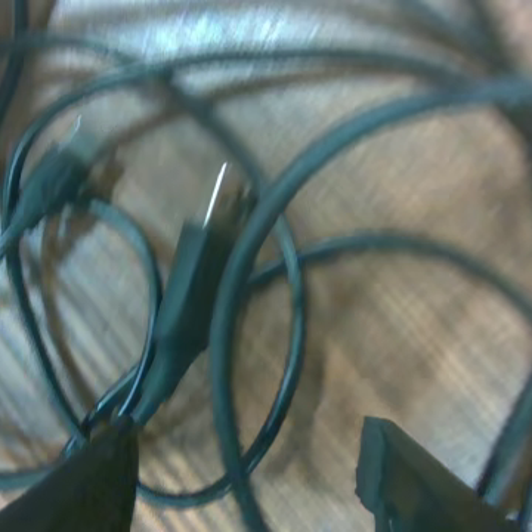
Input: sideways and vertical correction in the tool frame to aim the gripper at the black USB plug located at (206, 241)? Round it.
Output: 1 cm to the left; 3 cm up
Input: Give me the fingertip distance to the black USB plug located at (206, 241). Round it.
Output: 4 cm
